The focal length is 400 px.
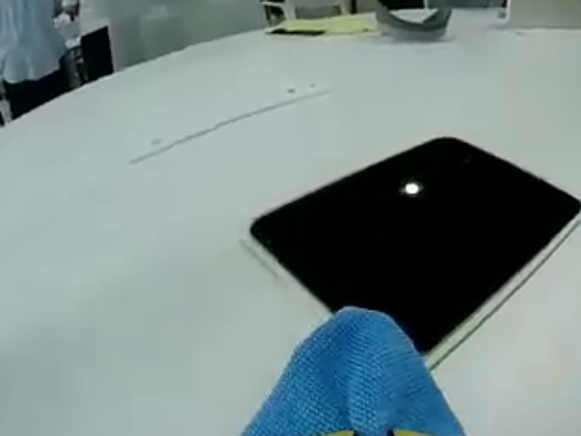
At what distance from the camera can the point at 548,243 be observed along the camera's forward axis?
23.3 centimetres

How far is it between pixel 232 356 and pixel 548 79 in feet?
2.156

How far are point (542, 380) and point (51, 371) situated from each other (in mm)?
291

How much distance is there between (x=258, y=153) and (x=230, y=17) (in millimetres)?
871

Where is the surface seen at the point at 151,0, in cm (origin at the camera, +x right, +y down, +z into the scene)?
(-41.4, -61.0, 95.4)

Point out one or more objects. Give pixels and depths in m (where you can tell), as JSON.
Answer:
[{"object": "mirror", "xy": [418, 228]}, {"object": "white bench", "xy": [78, 288], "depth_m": 0.271}]

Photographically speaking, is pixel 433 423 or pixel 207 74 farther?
pixel 207 74

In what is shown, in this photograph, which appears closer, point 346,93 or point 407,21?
point 346,93

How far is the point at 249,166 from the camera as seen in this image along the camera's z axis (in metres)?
0.375

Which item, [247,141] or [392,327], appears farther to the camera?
[247,141]

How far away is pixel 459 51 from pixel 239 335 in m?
0.713

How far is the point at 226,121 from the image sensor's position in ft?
1.573

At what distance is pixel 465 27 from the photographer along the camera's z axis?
0.944 meters

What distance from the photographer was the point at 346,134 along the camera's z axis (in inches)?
16.03

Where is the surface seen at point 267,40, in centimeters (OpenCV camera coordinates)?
(-6.8, -43.0, 90.0)

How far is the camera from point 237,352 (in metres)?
0.208

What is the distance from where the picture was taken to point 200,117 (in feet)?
1.665

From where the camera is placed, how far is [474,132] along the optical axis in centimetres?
38.7
